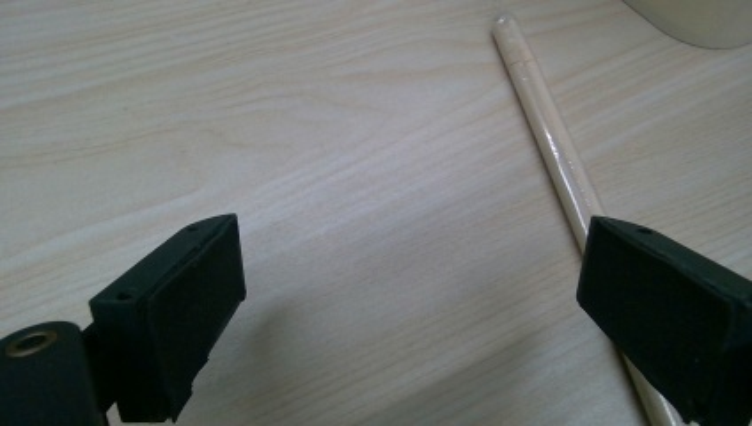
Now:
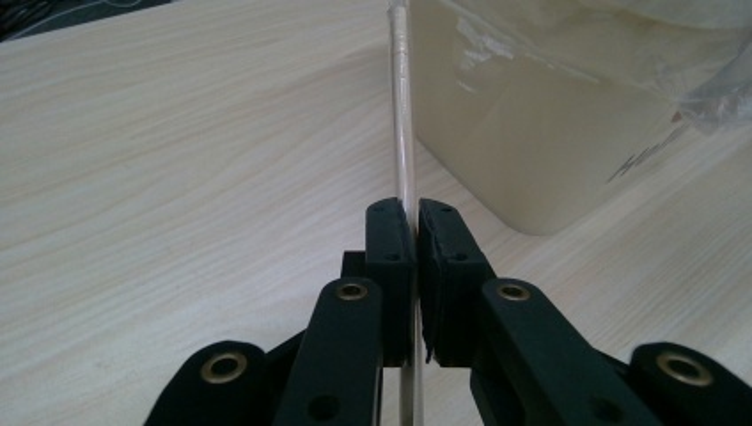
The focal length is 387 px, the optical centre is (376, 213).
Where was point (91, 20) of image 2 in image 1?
out of view
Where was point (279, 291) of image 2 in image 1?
[358, 64]
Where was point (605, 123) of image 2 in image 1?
out of view
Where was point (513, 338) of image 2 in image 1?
on the gripper
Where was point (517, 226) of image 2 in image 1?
[682, 32]
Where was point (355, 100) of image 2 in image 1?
out of view
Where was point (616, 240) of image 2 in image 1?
out of view
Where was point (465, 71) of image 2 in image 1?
out of view
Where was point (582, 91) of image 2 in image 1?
out of view
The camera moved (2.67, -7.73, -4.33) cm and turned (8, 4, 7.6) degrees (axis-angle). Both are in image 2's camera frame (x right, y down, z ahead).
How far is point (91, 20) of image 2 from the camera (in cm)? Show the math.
In image 1: out of view, so can't triangulate
Depth by eye ≈ 35.6 cm
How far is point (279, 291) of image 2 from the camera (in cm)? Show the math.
In image 1: (358, 64)
Lens distortion: small
Corrected for the turn = (358, 64) rotated by (-8, -4, -7.6) degrees = (317, 128)
Parallax in y = 128 − 291 = -163 px
Pixels from centre = 128 − 213 = -85 px
Depth = (focal length × move down − pixels from centre × move ahead) / parallax = (387 × (-7.73) − (-85) × (-4.33)) / (-163) = (-2991.51 − 368.05) / (-163) = -3359.56 / (-163) = 20.6 cm
